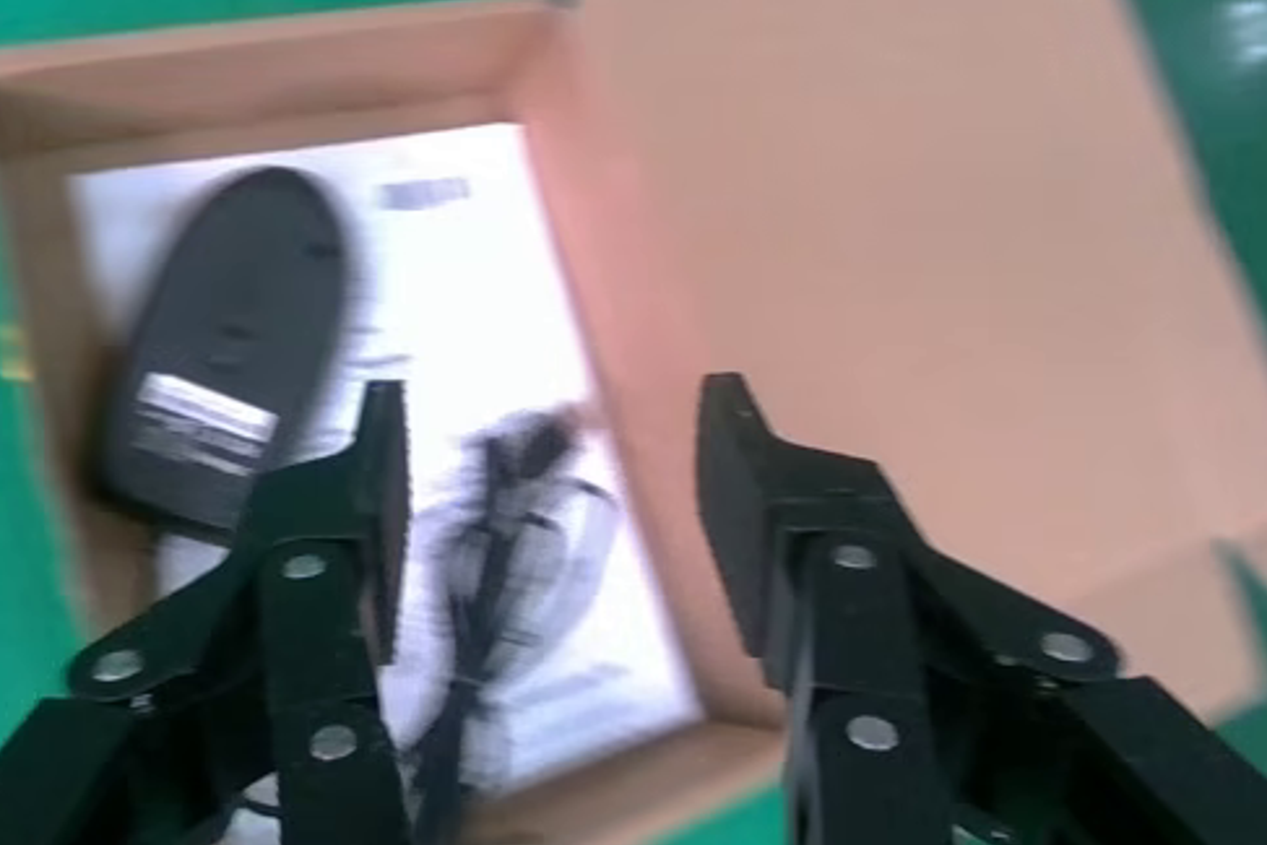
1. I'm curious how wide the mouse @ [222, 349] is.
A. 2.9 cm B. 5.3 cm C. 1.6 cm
B.
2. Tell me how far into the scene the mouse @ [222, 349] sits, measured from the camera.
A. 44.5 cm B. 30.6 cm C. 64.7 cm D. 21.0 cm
B.
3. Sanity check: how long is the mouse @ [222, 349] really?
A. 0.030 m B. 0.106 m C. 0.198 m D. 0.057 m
B.
